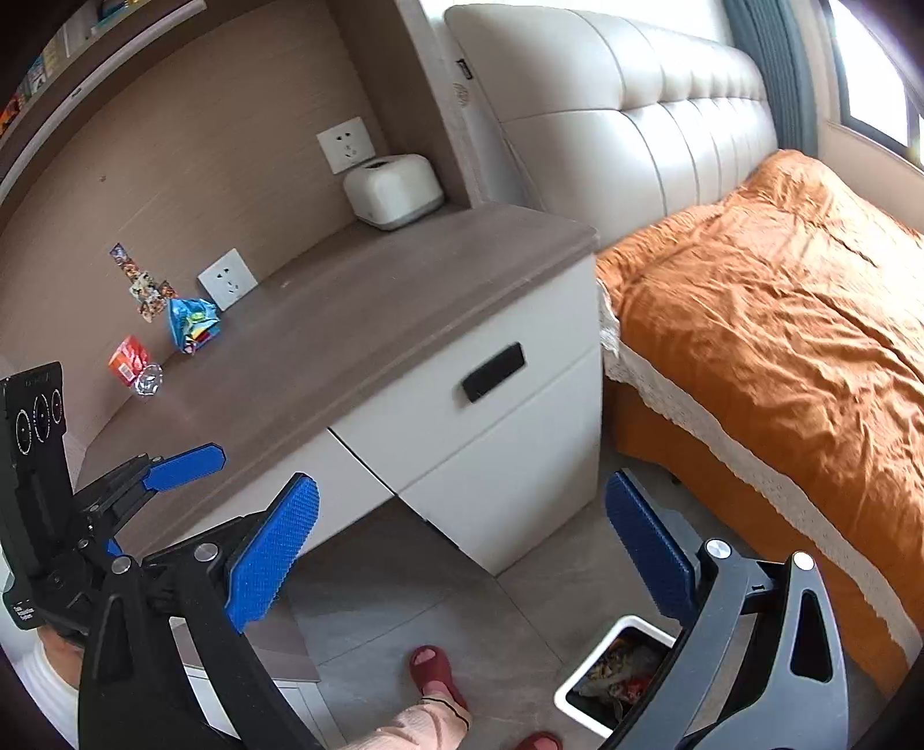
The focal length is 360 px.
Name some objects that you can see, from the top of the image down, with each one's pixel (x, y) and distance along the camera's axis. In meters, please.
white wall socket: [348, 144], 0.498 m
white tissue box: [391, 192], 0.440 m
white wall socket: [228, 279], 0.510 m
blue snack bag: [193, 322], 0.438 m
red slipper: [438, 668], 0.663 m

